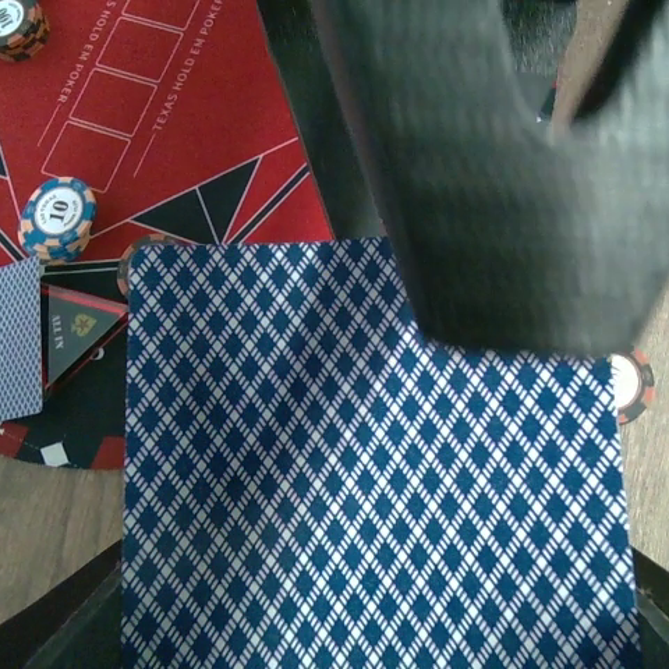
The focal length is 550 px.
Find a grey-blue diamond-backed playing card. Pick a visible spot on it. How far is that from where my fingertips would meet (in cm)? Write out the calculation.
Where the fingertips would meet: pixel (365, 538), depth ≈ 9.5 cm
Grey-blue diamond-backed playing card: pixel (358, 494), depth ≈ 6.6 cm
Forward = object depth - fingertip depth = 6.6 - 9.5 = -2.9 cm
Right of the fingertips ≈ -0.1 cm
Down from the fingertips ≈ -1.6 cm
Distance = sqrt(forward^2 + right^2 + down^2) = sqrt((-2.9)^2 + (-0.1)^2 + (-1.6)^2) = 3.3 cm
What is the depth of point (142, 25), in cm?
33.1
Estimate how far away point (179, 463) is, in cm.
6.8
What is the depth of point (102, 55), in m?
0.330
